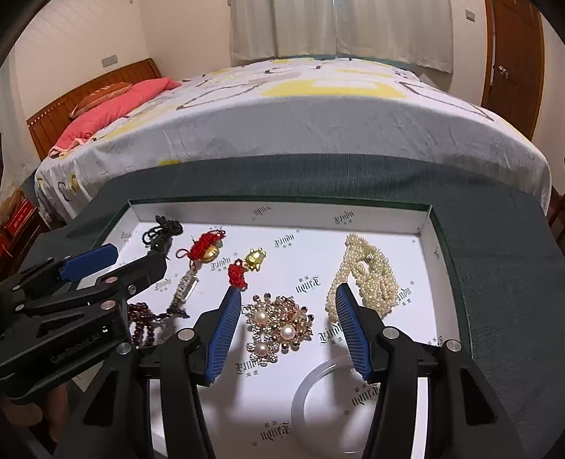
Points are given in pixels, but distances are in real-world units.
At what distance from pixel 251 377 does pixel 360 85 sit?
1.554 ft

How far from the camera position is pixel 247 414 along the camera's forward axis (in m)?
0.101

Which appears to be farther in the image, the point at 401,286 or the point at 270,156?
the point at 270,156

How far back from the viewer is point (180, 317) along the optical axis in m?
0.154

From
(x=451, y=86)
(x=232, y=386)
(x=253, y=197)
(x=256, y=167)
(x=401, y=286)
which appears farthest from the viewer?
(x=451, y=86)

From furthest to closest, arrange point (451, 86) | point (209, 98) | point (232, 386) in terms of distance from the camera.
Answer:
point (451, 86), point (209, 98), point (232, 386)

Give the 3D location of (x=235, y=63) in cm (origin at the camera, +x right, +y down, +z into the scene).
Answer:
(-38.0, -130.1, 137.5)

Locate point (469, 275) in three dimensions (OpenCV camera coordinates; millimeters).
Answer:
(168, 40, 146)

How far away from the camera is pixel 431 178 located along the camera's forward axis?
10.15 inches

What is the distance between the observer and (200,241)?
0.625ft

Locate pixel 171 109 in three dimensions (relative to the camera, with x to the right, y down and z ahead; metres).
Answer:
(-0.301, -0.325, 0.487)

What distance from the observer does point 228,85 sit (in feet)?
2.017

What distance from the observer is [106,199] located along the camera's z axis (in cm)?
34.6

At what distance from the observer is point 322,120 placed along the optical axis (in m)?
0.307

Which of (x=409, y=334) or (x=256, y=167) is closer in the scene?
(x=409, y=334)

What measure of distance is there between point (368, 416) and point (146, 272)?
15.7cm

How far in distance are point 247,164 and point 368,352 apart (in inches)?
12.10

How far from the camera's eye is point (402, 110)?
0.264 m

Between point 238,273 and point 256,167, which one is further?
point 256,167

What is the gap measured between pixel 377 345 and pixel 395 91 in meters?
0.432

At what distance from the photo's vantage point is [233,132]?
35.2cm

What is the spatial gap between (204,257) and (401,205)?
0.571 feet

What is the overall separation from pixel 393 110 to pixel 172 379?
0.369 metres
